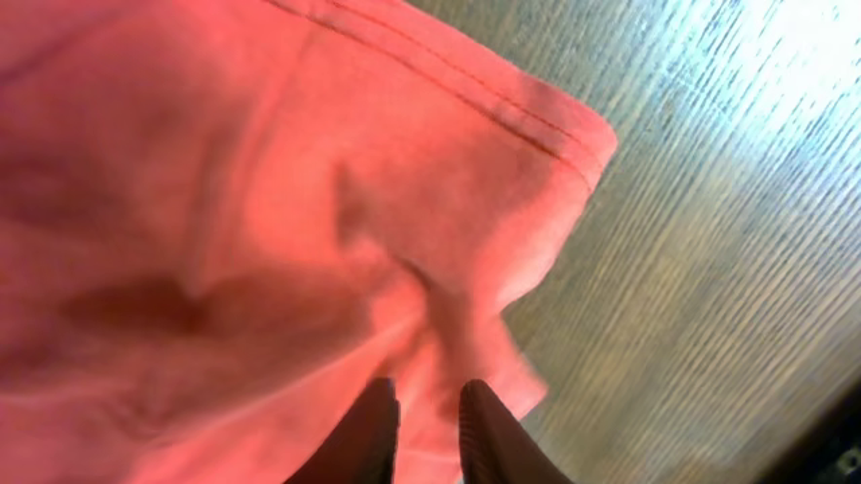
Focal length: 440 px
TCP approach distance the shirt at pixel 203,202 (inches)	2.0
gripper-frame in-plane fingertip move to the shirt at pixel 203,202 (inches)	2.7 to the left, 1.1 up
